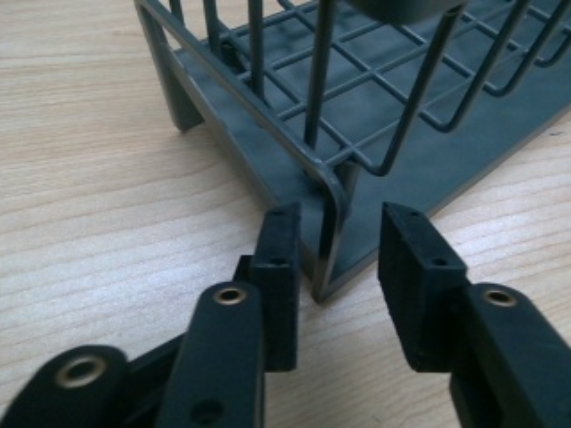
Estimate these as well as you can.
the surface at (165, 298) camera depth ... 12.9 centimetres
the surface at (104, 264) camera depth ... 13.4 centimetres
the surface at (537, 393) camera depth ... 4.6 centimetres
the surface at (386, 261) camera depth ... 9.3 centimetres
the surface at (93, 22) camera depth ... 20.2 centimetres
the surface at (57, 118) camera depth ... 16.6 centimetres
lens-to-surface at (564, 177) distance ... 16.5 centimetres
